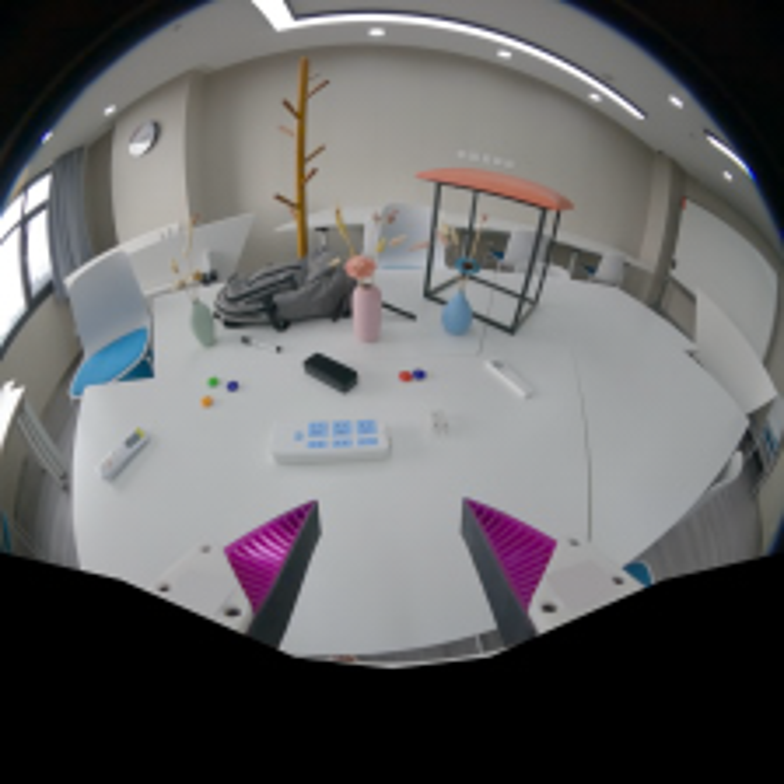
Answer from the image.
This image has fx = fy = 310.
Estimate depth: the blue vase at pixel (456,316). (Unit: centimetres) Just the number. 84.1
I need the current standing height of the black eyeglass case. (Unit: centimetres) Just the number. 3.0
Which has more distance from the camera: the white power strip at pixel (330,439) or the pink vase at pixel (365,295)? pink vase
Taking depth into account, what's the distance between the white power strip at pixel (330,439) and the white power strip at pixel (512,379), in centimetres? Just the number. 46.0
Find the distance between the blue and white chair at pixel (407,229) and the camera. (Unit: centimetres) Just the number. 166.0
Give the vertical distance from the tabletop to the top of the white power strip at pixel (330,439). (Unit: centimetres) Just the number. 2.9
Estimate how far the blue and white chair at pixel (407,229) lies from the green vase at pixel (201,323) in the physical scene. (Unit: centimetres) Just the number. 136.7
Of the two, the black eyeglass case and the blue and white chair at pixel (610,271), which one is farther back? blue and white chair
